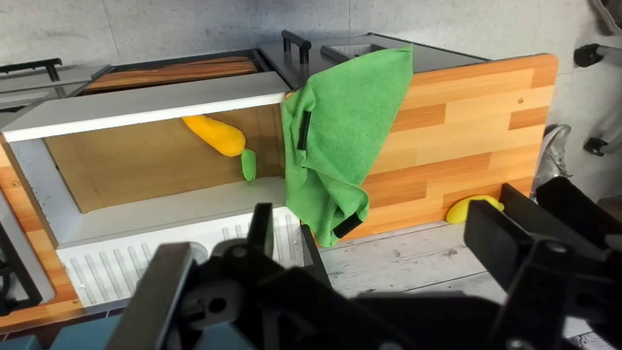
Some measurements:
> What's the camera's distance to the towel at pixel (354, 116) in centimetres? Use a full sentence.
The image puts the towel at pixel (354, 116) at a depth of 45.9 centimetres.
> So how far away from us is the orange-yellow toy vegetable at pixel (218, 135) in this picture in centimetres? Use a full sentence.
The depth of the orange-yellow toy vegetable at pixel (218, 135) is 51.1 centimetres.
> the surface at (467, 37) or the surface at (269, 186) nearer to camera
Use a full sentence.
Comparing the surface at (467, 37) and the surface at (269, 186), the smaller distance from the camera belongs to the surface at (269, 186).
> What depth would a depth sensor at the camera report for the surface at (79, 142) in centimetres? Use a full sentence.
Along the camera's viewing axis, the surface at (79, 142) is 50.0 centimetres out.
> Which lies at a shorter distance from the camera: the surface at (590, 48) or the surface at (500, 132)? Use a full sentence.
Comparing the surface at (590, 48) with the surface at (500, 132), the nearer to the camera is the surface at (500, 132).
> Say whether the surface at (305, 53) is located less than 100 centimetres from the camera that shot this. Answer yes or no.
Yes.
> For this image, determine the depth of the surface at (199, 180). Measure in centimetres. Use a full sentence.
The surface at (199, 180) has a depth from the camera of 57.6 centimetres.
